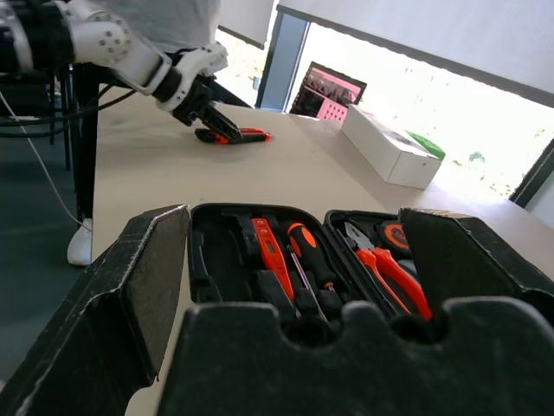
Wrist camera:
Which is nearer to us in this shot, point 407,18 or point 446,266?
Point 446,266
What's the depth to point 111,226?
Approximately 32.8 cm
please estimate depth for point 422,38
Approximately 95.7 cm
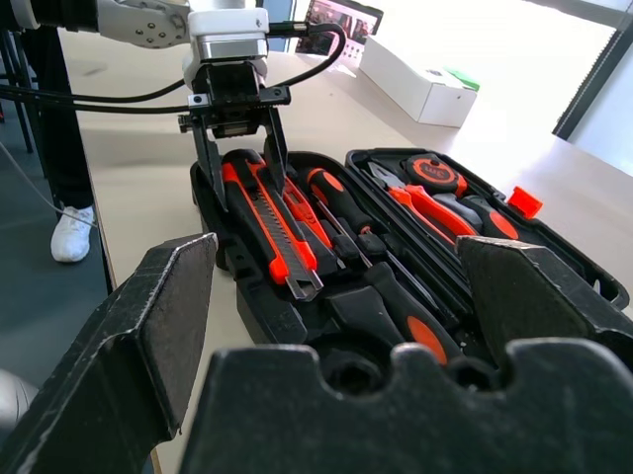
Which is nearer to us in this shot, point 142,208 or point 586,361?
Point 586,361
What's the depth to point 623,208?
Approximately 55.0 cm
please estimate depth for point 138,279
Approximately 6.7 cm
